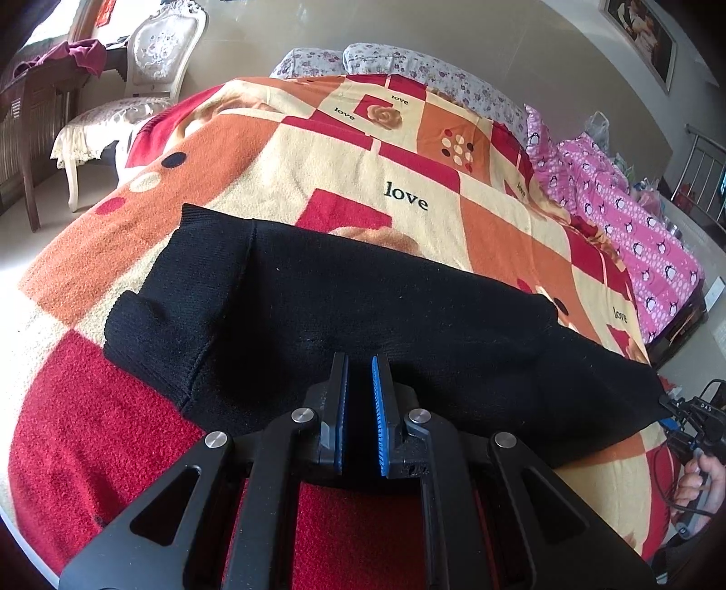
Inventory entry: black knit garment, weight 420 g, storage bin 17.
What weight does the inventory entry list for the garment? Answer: 420 g
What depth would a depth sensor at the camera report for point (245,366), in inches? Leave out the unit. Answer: 4.1
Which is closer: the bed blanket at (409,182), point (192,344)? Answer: point (192,344)
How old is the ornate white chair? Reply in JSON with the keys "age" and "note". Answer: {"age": null, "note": "The chair's age can't be told from the photo."}
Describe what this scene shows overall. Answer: A black garment lies spread out on a bed covered with a colorful blanket, with gripper jaws in front of it and another gripper device at the right edge near a hand. Behind the bed are an ornate chair, a table, and a framed picture on the wall.
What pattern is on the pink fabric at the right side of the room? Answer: Small penguins
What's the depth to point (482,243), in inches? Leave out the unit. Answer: 12.5
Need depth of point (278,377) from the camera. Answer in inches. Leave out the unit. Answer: 4.4
